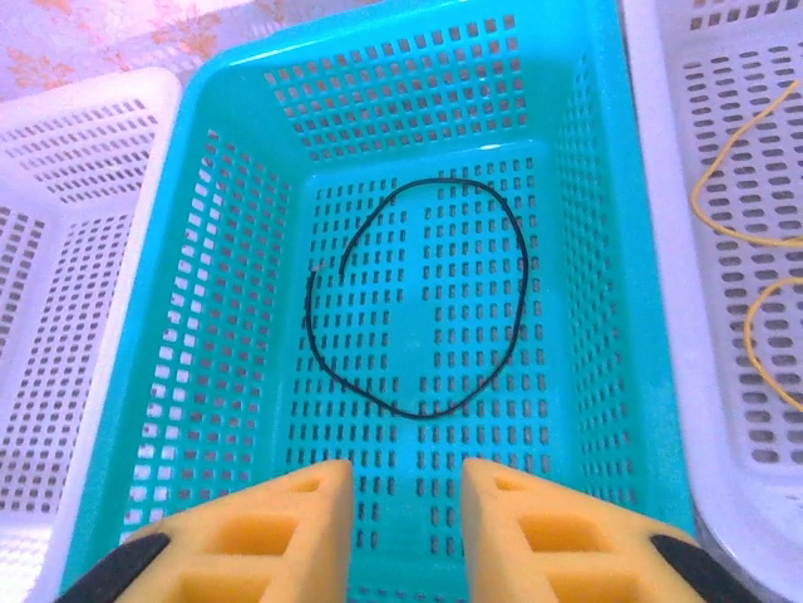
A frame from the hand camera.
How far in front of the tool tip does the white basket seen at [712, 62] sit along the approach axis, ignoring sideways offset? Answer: 284 millimeters
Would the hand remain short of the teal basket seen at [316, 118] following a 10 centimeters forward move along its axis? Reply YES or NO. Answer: YES
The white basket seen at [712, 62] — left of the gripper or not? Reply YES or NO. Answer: NO
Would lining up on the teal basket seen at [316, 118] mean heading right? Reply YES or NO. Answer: NO
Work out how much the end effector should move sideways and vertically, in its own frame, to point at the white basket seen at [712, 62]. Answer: right 199 millimeters, up 72 millimeters
